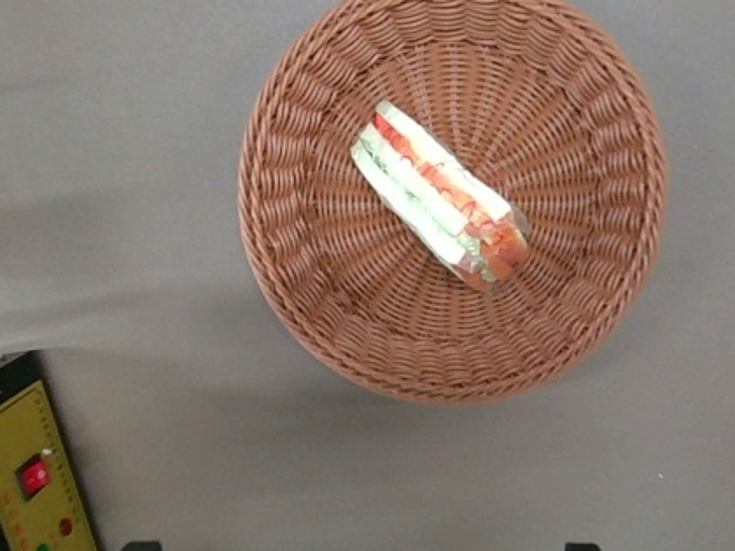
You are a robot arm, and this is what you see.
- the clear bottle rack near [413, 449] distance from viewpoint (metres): not visible
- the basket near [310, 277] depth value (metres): 0.513
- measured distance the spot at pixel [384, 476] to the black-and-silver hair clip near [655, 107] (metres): can't see any black-and-silver hair clip
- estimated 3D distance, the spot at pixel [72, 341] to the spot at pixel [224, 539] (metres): 0.212
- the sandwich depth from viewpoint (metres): 0.417
